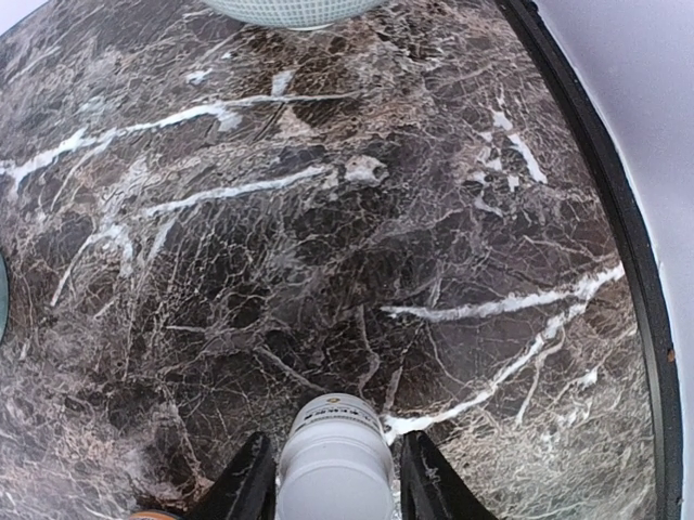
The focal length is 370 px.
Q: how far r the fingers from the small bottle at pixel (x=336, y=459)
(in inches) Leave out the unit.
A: 0.5
